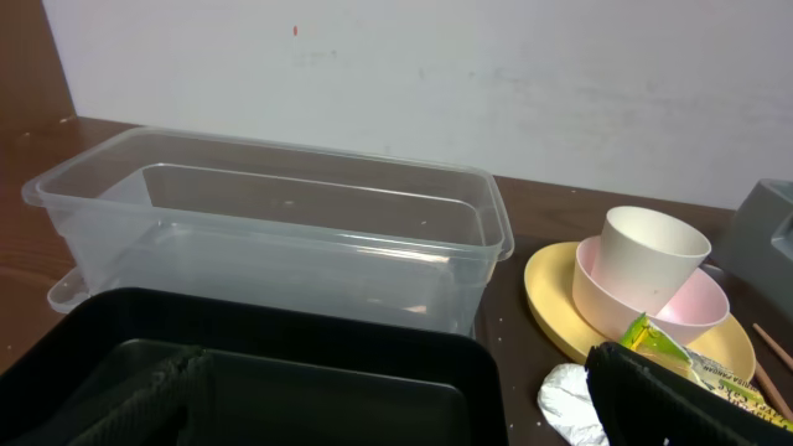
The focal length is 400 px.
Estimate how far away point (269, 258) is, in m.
0.26
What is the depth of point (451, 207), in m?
0.37
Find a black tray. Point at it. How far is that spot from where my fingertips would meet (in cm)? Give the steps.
Where the fingertips would meet: at (395, 366), depth ≈ 9.5 cm
Black tray: at (328, 379), depth ≈ 27.4 cm
Ahead = object depth − fingertip depth = 27.4 − 9.5 = 17.9 cm
Right of the fingertips ≈ -4.7 cm
Down from the fingertips ≈ 7.3 cm
Distance = √(ahead² + right² + down²) = √(17.9² + (-4.7)² + 7.3²) = 19.9 cm
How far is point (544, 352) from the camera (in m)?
0.32
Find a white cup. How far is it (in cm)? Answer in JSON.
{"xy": [653, 254], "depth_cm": 29.7}
